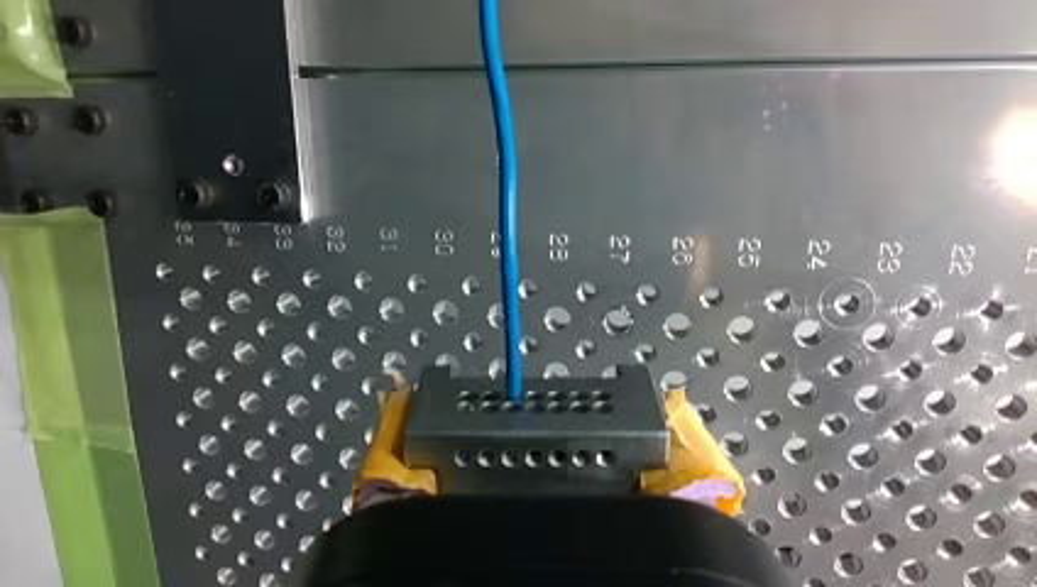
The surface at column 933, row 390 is 0 mm above the work surface.
